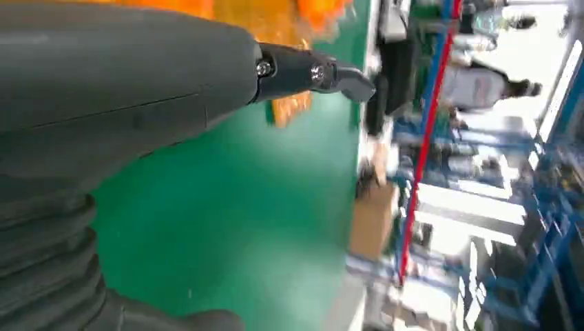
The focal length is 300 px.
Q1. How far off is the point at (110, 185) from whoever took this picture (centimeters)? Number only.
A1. 23.6

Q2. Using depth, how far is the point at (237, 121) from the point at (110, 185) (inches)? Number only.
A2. 6.4

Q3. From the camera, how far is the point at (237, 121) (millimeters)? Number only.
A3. 358

